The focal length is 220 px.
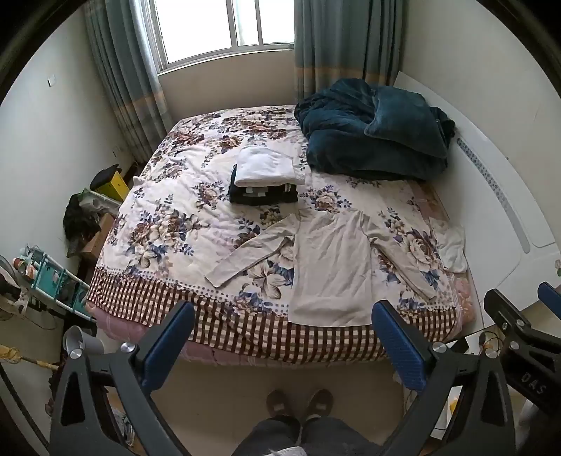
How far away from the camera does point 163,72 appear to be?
136.9 cm

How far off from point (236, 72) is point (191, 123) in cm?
65.9

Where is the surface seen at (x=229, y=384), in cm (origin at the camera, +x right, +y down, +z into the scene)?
(-32.0, 88.9, 103.0)

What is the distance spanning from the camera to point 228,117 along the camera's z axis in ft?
4.414

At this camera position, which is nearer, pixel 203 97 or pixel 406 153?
pixel 406 153

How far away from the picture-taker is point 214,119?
135.1cm

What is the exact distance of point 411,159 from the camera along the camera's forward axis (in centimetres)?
78.4

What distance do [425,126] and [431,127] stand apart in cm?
2.8

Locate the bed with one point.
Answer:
[147,302]

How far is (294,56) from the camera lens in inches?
50.68

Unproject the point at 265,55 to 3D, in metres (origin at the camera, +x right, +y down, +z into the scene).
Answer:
(-0.141, -1.525, 1.312)

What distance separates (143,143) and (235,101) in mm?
1184

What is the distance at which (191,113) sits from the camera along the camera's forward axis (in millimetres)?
1776

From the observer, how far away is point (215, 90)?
159.1cm

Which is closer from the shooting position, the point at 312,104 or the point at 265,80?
the point at 312,104

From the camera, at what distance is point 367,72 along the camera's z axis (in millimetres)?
1239

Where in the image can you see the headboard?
(508, 196)

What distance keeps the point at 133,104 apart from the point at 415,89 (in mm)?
2464

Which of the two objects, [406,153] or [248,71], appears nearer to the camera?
[406,153]
